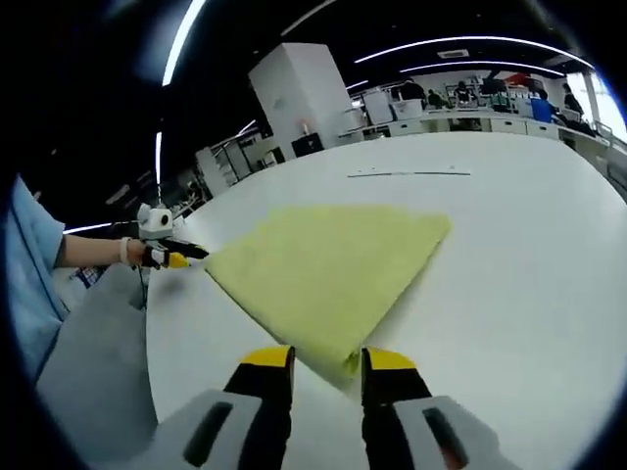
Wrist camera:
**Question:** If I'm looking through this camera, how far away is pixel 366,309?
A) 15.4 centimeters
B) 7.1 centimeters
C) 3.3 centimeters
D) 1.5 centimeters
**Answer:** A

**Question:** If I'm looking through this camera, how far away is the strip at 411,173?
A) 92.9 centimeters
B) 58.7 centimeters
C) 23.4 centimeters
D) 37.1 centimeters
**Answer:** D

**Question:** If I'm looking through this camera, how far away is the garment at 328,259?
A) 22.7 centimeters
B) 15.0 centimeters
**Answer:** A

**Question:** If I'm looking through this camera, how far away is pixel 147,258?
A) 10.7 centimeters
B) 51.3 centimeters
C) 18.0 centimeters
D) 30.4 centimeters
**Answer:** D

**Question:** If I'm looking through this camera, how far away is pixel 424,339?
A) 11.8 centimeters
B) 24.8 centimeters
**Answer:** A

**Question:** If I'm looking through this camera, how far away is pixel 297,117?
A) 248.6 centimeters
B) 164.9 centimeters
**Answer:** A

